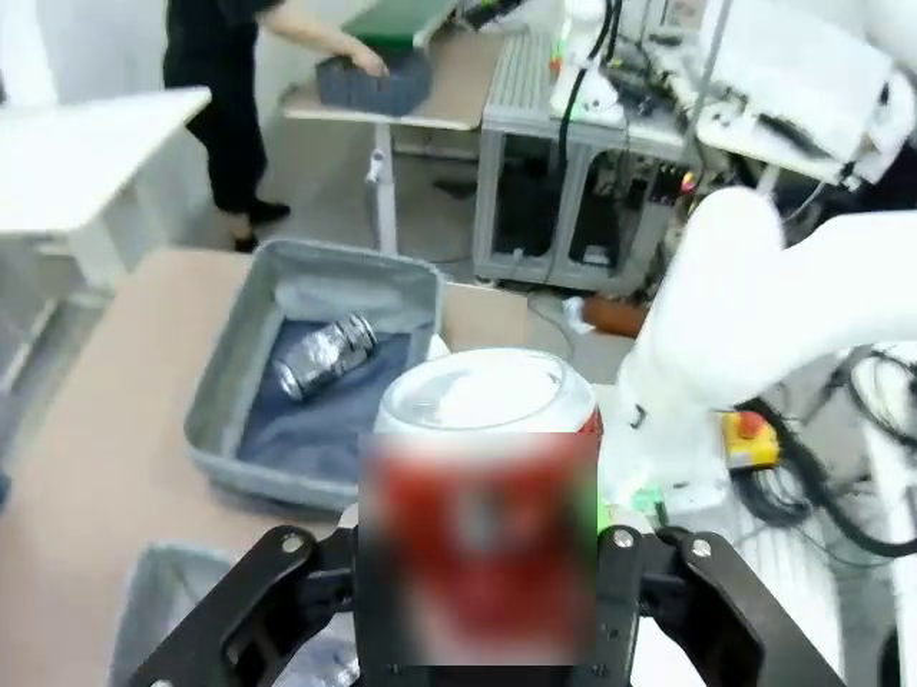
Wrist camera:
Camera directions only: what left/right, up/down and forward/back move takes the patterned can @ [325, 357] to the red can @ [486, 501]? Right by 15.1cm; down by 2.0cm; back by 47.3cm.
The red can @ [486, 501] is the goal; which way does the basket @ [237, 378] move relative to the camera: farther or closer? Closer.
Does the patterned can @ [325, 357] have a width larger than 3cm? Yes.
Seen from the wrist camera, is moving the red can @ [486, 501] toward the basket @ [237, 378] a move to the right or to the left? Left.
